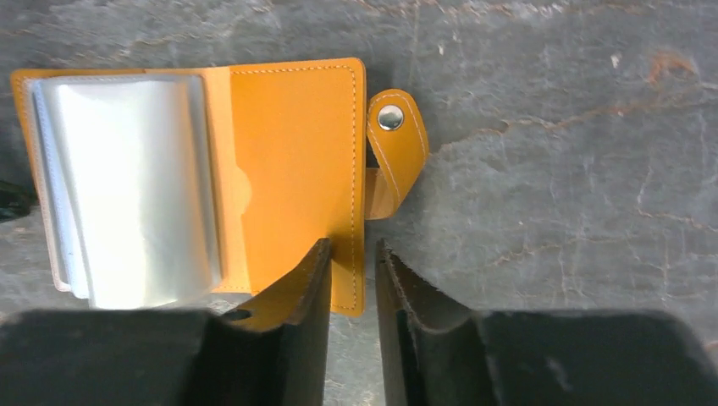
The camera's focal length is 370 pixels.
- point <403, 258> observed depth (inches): 6.8
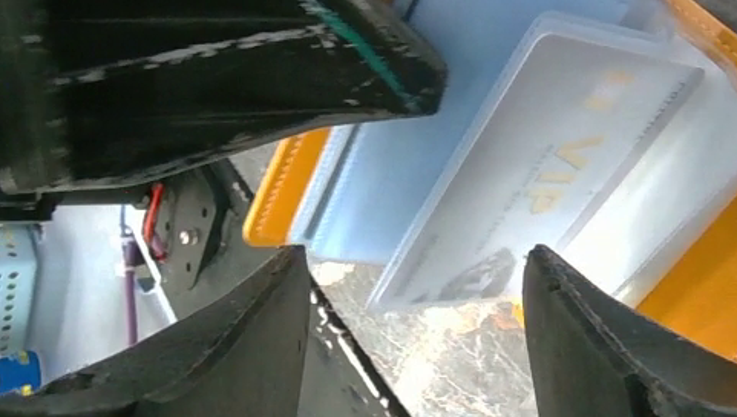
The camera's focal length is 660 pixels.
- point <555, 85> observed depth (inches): 5.5
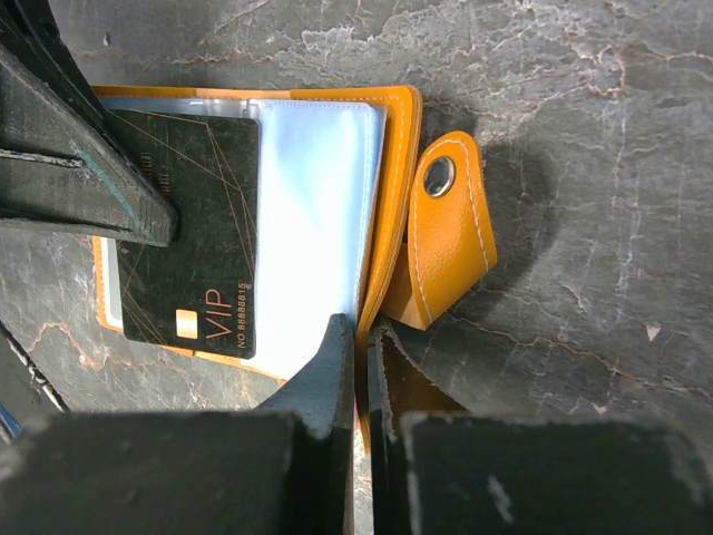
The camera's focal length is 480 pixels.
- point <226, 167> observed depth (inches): 6.4
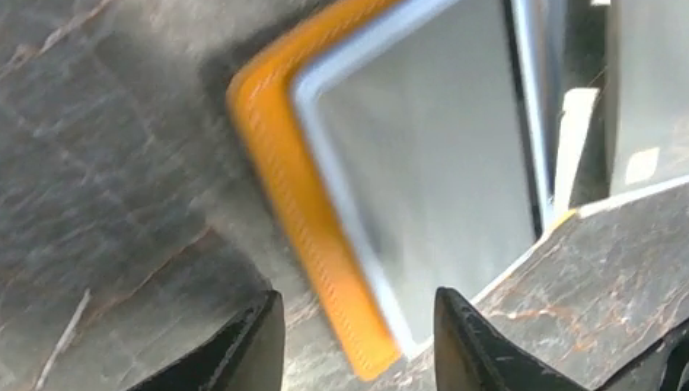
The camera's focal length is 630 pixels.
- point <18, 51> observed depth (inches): 3.9
